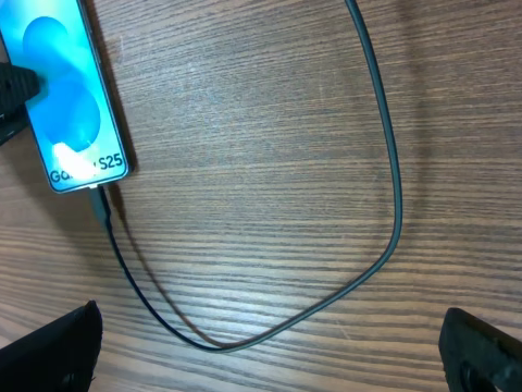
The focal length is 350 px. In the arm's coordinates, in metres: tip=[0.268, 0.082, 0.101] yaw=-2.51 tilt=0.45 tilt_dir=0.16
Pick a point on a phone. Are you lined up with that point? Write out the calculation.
Phone: at (46, 32)
Going straight down, the gripper lands at: (352, 215)
Offset right in the image ≈ -0.213 m
Offset up in the image ≈ 0.110 m
Image right, in the arm's axes = (cos(yaw), sin(yaw)) = (cos(-2.51), sin(-2.51)) = (-0.807, -0.590)
Image up, in the arm's axes = (-sin(yaw), cos(yaw)) = (0.590, -0.807)
Move = offset right × image right + offset up × image up = -0.213 × (-0.807, -0.590) + 0.110 × (0.590, -0.807) = (0.237, 0.037) m
Goal = tip + move = (0.268, 0.082) + (0.237, 0.037) = (0.505, 0.119) m
Length of the move = √(0.237² + 0.037²) = 0.240 m
Lined up (within 0.02 m)? 0.240 ≥ 0.02, so no
